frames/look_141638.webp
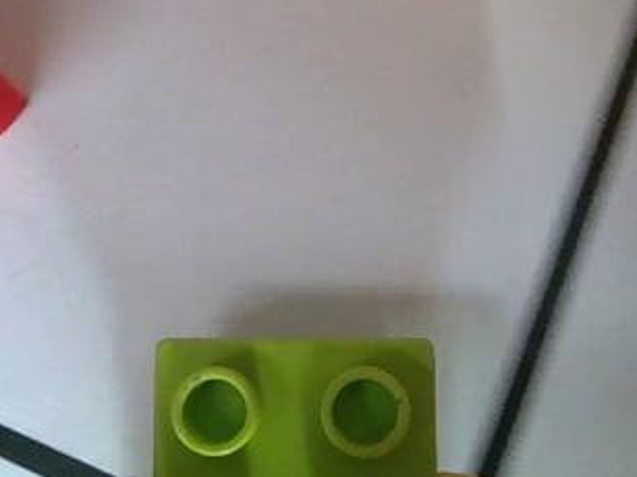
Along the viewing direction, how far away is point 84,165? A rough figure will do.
116 millimetres

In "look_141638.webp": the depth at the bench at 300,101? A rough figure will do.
116 millimetres

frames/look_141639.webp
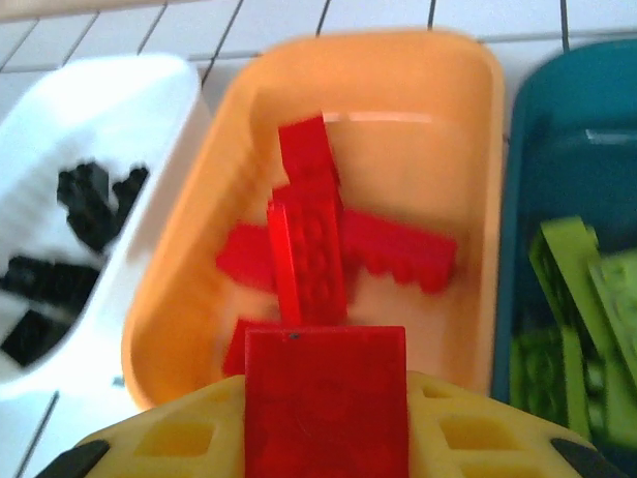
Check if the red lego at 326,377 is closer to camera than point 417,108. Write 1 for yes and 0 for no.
1

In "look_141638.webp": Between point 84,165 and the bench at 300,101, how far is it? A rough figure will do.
32 millimetres

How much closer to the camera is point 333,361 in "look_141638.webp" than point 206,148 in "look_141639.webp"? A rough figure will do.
150 millimetres

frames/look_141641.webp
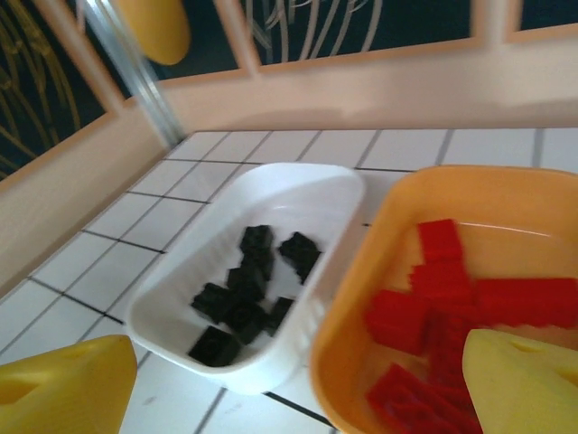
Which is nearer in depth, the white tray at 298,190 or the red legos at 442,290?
The red legos

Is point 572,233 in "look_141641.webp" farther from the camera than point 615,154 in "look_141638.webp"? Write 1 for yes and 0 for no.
1

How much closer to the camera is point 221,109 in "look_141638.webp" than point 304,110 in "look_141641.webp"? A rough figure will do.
469 millimetres

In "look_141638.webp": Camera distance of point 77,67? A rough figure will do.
119 millimetres

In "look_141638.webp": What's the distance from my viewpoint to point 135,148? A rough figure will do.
116 millimetres

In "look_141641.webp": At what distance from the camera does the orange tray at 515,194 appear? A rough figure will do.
304 millimetres

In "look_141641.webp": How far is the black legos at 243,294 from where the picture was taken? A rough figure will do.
340 millimetres

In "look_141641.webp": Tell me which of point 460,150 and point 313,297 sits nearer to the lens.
Point 313,297

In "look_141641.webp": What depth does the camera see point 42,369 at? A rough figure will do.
72 millimetres

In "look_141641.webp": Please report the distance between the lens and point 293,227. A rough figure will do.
420 millimetres

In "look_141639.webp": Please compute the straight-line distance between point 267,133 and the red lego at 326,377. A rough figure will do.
252 millimetres

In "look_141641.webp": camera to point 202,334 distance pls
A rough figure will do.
316 millimetres

